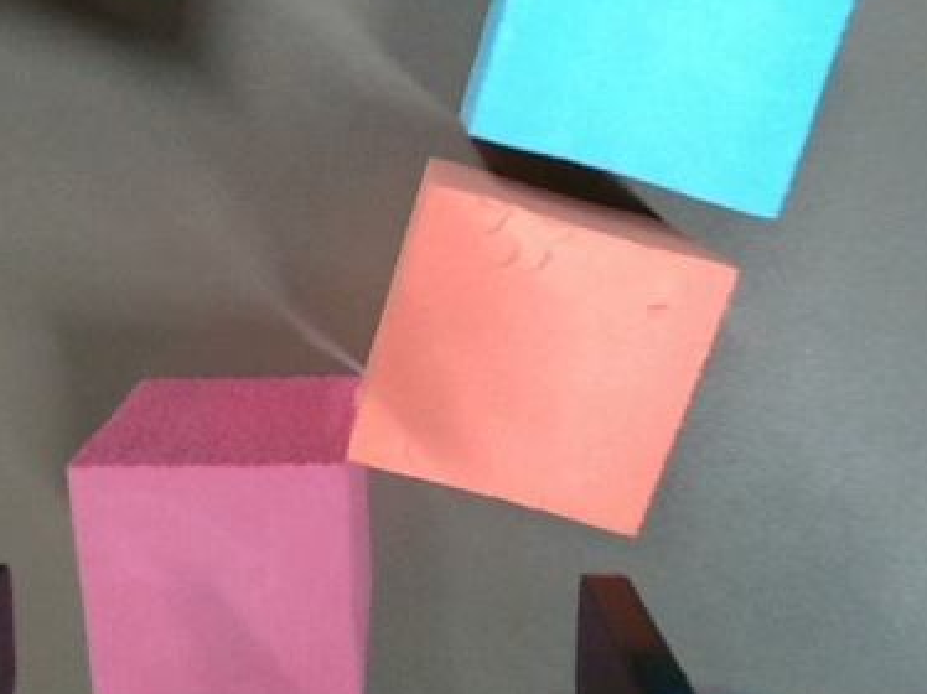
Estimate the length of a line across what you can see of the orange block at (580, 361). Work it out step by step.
Real span ≈ 6.3 cm
Opposite edges: (384, 305), (691, 393)
Span in the image = √((691 - 384)² + (393 - 305)²) = 319 px
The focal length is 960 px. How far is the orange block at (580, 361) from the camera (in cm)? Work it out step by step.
Distance from the camera = focal length × real span / span in the image = 960 × 6.3 / 319 = 19.0 cm
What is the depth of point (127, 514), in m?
0.202
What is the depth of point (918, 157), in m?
0.234
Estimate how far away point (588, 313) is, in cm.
18.7
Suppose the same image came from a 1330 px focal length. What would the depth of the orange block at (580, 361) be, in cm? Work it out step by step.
Distance from the camera = focal length × real span / span in the image = 1330 × 6.3 / 319 = 26.3 cm
